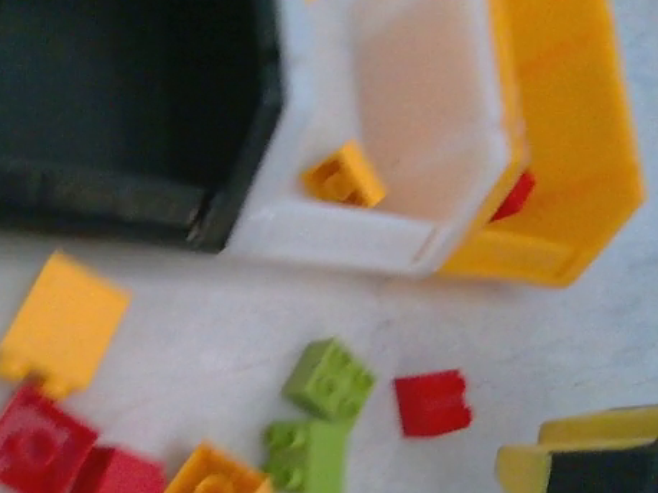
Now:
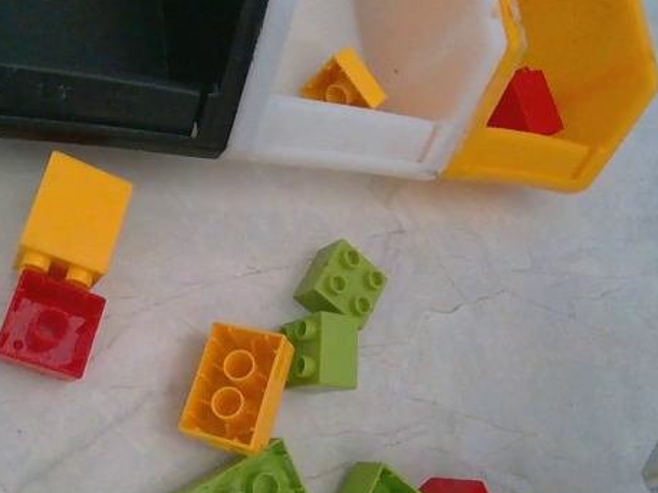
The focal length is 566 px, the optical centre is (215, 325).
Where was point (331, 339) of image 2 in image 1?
[318, 452]
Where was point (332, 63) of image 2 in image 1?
[335, 157]
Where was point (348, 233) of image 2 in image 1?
[339, 326]
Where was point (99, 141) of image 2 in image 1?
[95, 237]
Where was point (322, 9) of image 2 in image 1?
[325, 92]
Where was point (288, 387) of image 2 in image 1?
[271, 491]
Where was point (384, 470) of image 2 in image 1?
out of view
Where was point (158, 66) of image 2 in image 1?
[158, 148]
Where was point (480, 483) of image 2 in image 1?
out of view
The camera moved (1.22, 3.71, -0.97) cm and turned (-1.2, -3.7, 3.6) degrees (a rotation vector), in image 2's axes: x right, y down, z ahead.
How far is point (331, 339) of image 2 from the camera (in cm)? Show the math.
Same point in image 1: (318, 452)
Lens distortion: small
Without the rotation = (318, 452) rotated by (1.2, 3.7, -3.6) degrees = (363, 433)
Shift in y = 433 - 339 = 94 px
Pixels from centre = 433 - 325 = 108 px
Depth = (focal length × move down - pixels from centre × move ahead) / shift = (566 × 3.71 - 108 × (-0.97)) / 94 = (2099.86 - (-104.76)) / 94 = 2204.62 / 94 = 23.5 cm
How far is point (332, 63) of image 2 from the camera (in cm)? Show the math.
Same point in image 1: (335, 157)
Lens distortion: small
Without the rotation = (335, 157) rotated by (1.2, 3.7, -3.6) degrees = (363, 133)
Shift in y = 133 - 63 = 70 px
Pixels from centre = 133 - 325 = -192 px
Depth = (focal length × move down - pixels from centre × move ahead) / shift = (566 × 3.71 - (-192) × (-0.97)) / 70 = (2099.86 - 186.24) / 70 = 1913.62 / 70 = 27.3 cm
